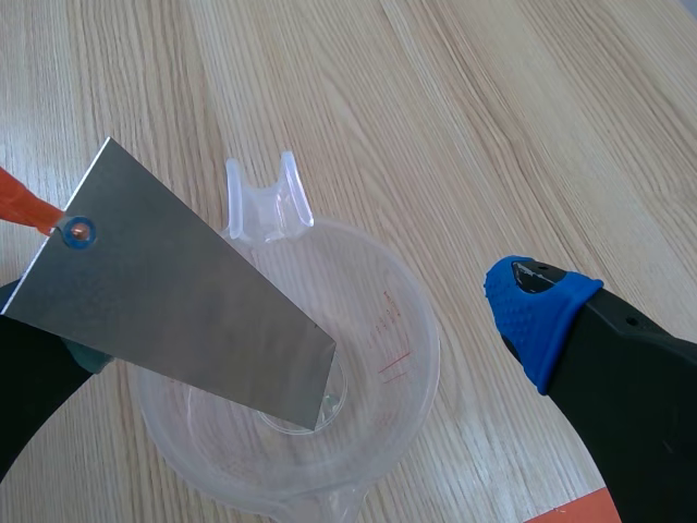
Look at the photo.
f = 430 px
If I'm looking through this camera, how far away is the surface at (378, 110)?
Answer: 29 cm
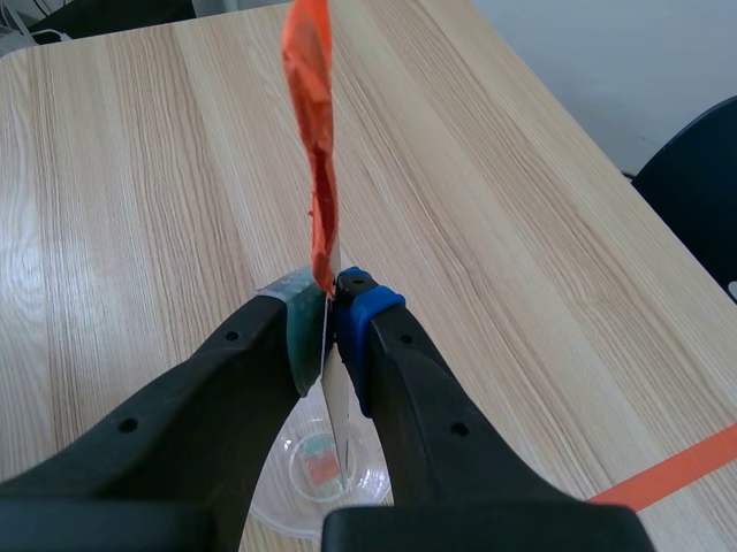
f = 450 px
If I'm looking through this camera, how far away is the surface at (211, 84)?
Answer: 51 cm
